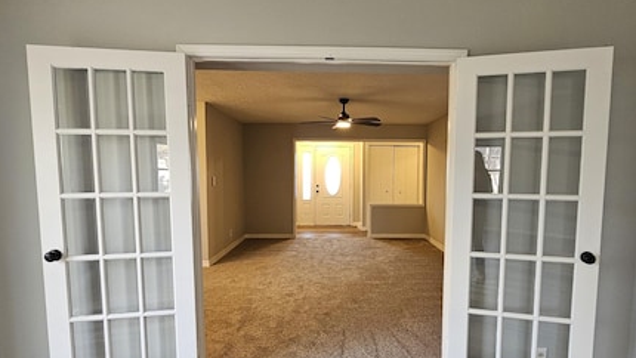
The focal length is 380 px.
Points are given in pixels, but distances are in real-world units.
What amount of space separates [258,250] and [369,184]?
3.46m

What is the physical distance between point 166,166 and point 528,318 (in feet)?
7.61

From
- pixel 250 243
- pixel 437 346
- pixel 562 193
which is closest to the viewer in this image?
pixel 562 193

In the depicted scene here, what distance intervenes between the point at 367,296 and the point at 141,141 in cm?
293

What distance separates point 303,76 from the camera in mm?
4287

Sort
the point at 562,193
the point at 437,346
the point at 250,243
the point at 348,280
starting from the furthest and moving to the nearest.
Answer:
the point at 250,243, the point at 348,280, the point at 437,346, the point at 562,193

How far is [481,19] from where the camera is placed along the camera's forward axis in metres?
2.29

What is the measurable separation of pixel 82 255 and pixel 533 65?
9.09 feet

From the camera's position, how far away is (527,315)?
2140 millimetres

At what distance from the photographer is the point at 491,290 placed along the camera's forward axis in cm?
223

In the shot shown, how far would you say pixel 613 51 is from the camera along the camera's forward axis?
2.02 metres

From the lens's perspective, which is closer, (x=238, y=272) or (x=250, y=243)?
(x=238, y=272)

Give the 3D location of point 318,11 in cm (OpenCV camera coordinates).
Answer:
(1, -98, 234)

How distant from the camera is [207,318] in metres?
3.66

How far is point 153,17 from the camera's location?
7.79ft

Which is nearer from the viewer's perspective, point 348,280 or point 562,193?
point 562,193

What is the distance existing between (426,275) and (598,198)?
3.34 meters

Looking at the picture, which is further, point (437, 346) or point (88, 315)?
point (437, 346)

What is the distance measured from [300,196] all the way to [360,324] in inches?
326

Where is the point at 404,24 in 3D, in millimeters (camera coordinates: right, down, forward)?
(522, -905, 2310)

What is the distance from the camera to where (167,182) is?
2.28 m

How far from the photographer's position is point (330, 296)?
4240 mm

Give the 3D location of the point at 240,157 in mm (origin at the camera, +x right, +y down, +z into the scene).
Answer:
(-1601, -416, 8195)
